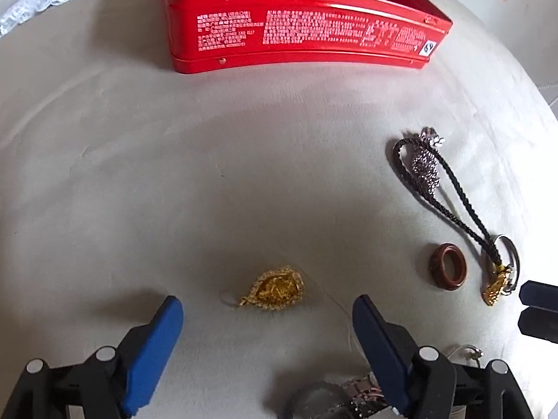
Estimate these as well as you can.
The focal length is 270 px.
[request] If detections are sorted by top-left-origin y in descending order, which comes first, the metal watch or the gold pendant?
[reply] the metal watch
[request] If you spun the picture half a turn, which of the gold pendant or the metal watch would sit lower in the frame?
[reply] the gold pendant
